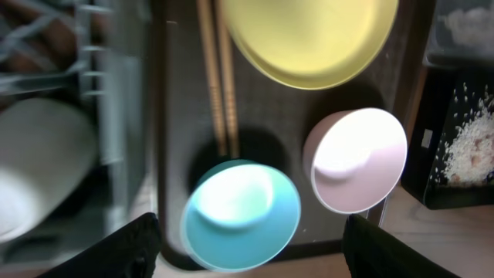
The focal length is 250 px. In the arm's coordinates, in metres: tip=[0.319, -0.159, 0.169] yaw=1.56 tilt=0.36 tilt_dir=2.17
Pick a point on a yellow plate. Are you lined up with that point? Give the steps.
Yellow plate: pixel (309, 41)
Spot straight below the gripper: (197, 131)
Error right in the image ~ 0.119 m
Error up in the image ~ 0.091 m
Image right, in the arm's axes = (cos(yaw), sin(yaw)) = (cos(1.56), sin(1.56)) = (0.011, 1.000)
Image up, in the arm's axes = (-sin(yaw), cos(yaw)) = (-1.000, 0.011)
Move = error right * image right + error up * image up = 0.119 * (0.011, 1.000) + 0.091 * (-1.000, 0.011) = (-0.090, 0.120) m
Target = tip + move = (0.319, -0.159) + (-0.090, 0.120) = (0.229, -0.039) m
Distance to move = sqrt((-0.090)**2 + 0.120**2) = 0.150 m
Lined up (within 0.02 m)? 0.150 >= 0.02, so no
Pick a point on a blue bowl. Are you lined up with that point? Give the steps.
Blue bowl: pixel (230, 250)
Spot straight below the gripper: (197, 131)
Error right in the image ~ 0.027 m
Error up in the image ~ -0.132 m
Image right, in the arm's axes = (cos(yaw), sin(yaw)) = (cos(1.56), sin(1.56)) = (0.011, 1.000)
Image up, in the arm's axes = (-sin(yaw), cos(yaw)) = (-1.000, 0.011)
Move = error right * image right + error up * image up = 0.027 * (0.011, 1.000) + (-0.132) * (-1.000, 0.011) = (0.132, 0.026) m
Target = tip + move = (0.319, -0.159) + (0.132, 0.026) = (0.451, -0.133) m
Distance to move = sqrt(0.132**2 + 0.026**2) = 0.135 m
Lined up (within 0.02 m)? 0.135 >= 0.02, so no
